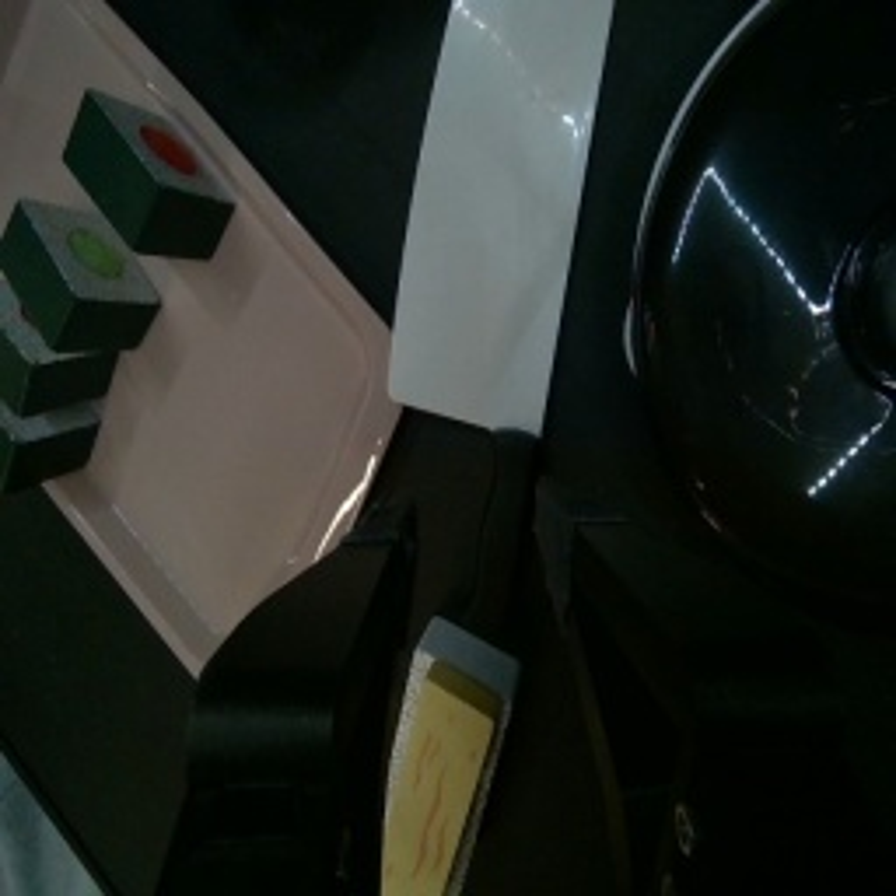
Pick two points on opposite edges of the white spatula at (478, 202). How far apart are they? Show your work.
Real size: about 5.4 cm
Edges: (413, 191), (575, 219)
Size in pixels = sqrt((575 - 413)^2 + (219 - 191)^2) = 164 px
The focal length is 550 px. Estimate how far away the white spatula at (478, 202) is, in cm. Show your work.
Depth = focal length * real size / size in pixels = 550 * 5.4 / 164 = 18.1 cm
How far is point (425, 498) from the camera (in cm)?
20.6
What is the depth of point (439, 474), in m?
0.20
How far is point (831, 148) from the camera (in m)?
0.14
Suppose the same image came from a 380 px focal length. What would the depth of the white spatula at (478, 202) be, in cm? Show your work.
Depth = focal length * real size / size in pixels = 380 * 5.4 / 164 = 12.5 cm
